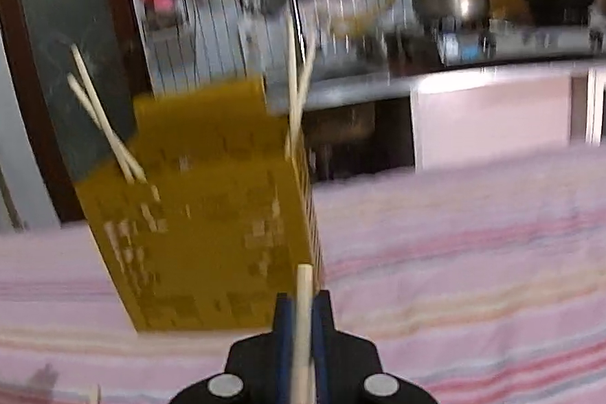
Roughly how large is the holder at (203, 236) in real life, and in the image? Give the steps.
True size: about 18.1 cm
Opposite edges: (171, 94), (221, 330)
Apparent size = sqrt((221 - 171)^2 + (330 - 94)^2) = 241 px
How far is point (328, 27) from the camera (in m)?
1.402
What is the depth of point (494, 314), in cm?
25.9
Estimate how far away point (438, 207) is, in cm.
39.3
